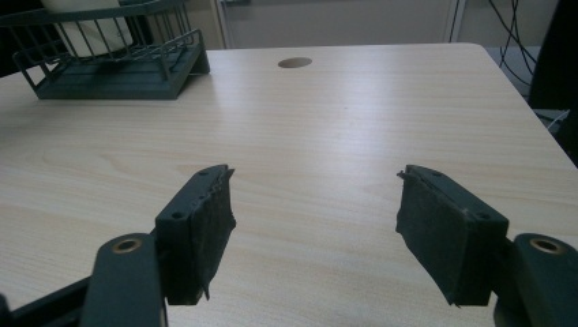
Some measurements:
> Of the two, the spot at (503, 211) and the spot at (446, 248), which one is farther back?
the spot at (503, 211)
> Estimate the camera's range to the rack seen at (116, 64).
43.1 cm
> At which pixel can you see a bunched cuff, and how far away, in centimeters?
This image doesn't seem to have a bunched cuff in it.
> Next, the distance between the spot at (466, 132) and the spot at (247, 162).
19.2 cm
